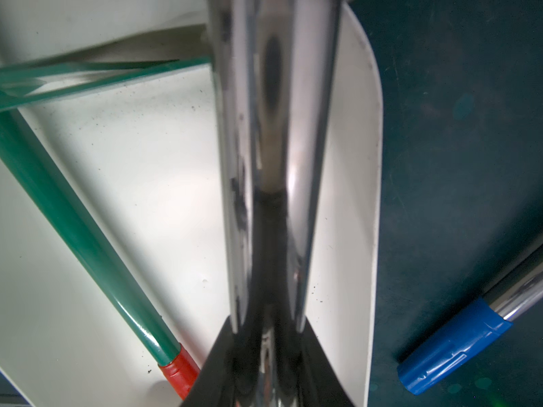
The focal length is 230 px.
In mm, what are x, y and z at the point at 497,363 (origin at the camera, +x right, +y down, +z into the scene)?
(227, 151, 245)

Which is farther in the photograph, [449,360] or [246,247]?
[449,360]

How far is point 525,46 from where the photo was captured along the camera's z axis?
136 millimetres

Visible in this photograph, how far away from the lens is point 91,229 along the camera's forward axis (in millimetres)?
157

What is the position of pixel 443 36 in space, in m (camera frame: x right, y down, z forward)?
(0.098, -0.090, 0.136)

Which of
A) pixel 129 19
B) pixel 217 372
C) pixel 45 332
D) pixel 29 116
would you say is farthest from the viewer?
pixel 45 332

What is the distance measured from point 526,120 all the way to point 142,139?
0.825 feet

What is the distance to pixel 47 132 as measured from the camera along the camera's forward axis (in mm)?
154

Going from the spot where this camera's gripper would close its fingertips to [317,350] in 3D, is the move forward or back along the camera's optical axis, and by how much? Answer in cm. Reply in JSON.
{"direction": "back", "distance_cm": 2.0}

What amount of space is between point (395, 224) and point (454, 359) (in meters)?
0.131

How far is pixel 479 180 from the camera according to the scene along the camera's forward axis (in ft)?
0.553

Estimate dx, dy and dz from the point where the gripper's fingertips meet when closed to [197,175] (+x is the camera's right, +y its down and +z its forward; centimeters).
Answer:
(-5.0, -6.9, 7.0)

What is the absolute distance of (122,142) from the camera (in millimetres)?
157

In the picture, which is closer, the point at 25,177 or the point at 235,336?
the point at 235,336

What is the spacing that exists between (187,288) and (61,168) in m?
0.136

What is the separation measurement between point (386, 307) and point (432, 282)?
0.045m

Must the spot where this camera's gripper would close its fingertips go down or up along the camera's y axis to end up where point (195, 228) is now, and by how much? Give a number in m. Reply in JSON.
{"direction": "up", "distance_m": 0.030}

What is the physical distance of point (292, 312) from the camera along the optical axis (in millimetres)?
87

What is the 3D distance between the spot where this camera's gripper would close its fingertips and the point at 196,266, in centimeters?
12.1

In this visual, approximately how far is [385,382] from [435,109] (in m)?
0.272

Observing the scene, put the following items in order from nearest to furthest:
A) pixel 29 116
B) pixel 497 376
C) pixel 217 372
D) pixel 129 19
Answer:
pixel 217 372 < pixel 129 19 < pixel 29 116 < pixel 497 376

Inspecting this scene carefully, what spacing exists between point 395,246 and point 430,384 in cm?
14.2

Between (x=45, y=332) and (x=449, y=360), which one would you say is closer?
(x=45, y=332)

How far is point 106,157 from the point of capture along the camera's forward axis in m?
0.161

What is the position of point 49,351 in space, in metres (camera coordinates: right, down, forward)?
(-0.177, 0.110, 0.173)

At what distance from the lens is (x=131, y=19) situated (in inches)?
4.86

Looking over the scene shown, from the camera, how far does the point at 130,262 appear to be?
0.199 meters
